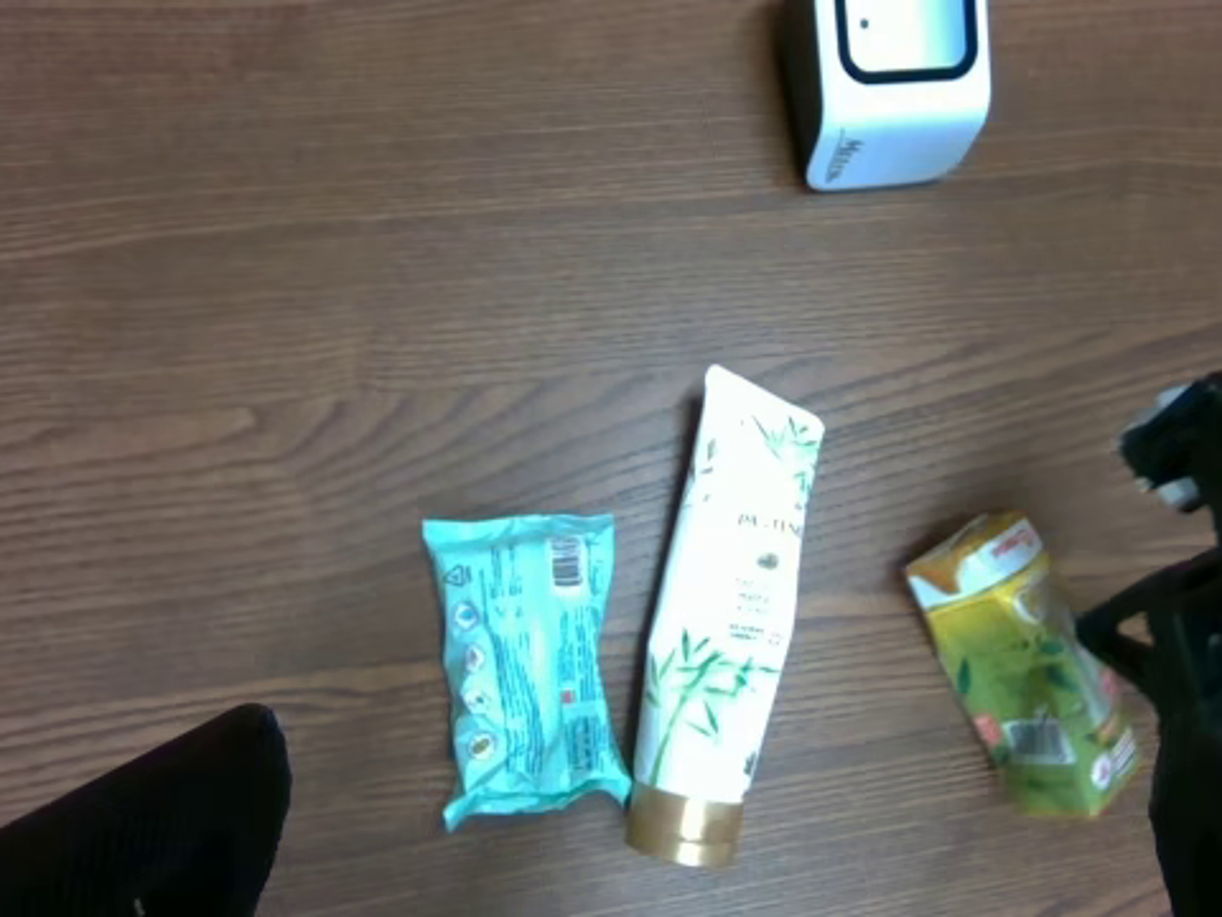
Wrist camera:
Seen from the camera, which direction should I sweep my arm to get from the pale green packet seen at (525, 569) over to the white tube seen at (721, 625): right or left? right
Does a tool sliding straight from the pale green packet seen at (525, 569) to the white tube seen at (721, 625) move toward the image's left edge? no
